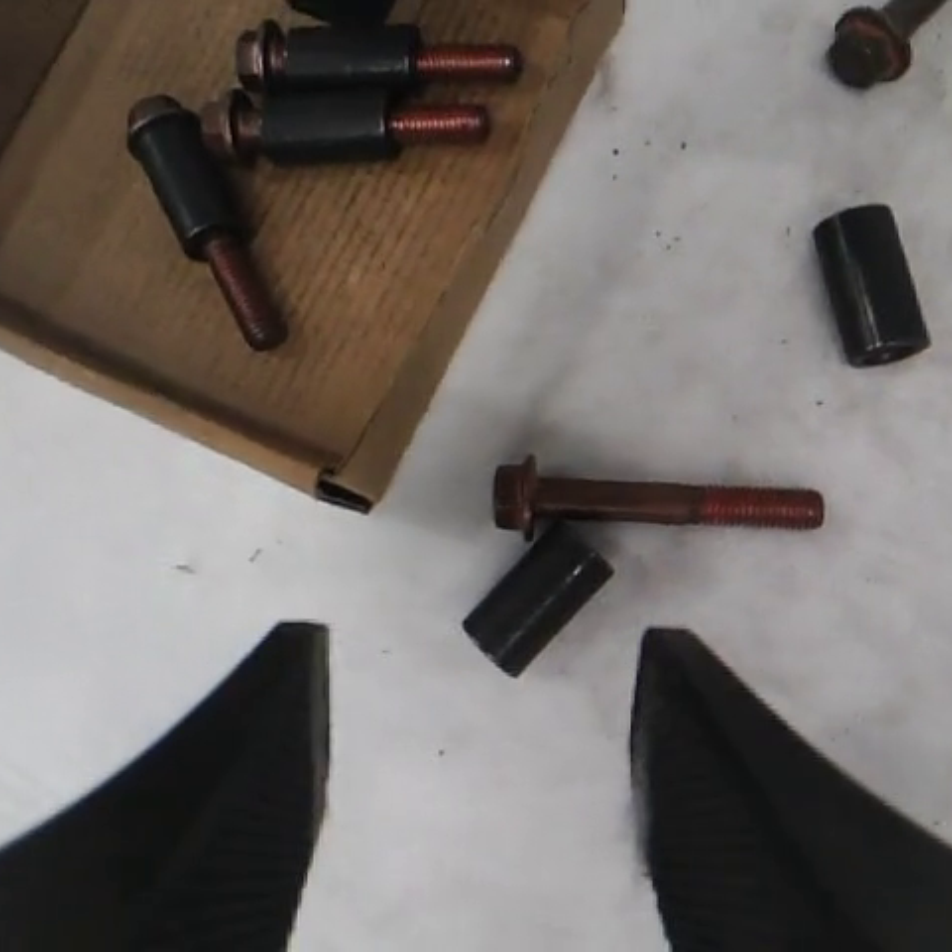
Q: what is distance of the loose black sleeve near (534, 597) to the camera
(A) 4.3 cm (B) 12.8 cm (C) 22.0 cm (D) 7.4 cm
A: C
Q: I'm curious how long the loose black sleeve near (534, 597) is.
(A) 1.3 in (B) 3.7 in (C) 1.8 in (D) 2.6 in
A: A
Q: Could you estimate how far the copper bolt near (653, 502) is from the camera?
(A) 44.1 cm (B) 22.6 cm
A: B
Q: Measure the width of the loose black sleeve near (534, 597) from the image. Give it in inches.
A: 0.7 in.
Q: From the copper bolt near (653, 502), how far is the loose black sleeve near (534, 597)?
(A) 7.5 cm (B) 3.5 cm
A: B
